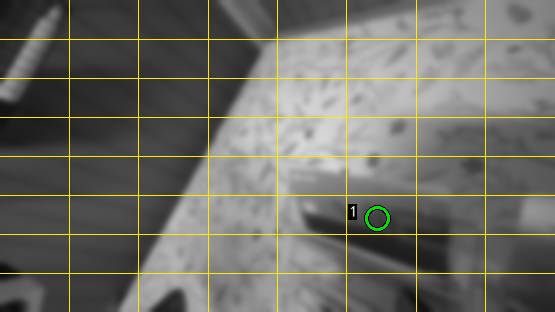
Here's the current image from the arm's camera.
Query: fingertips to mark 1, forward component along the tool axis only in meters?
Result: 0.025 m
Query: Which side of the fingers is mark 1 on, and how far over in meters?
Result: right by 0.044 m
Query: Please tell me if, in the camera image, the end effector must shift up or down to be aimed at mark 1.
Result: up
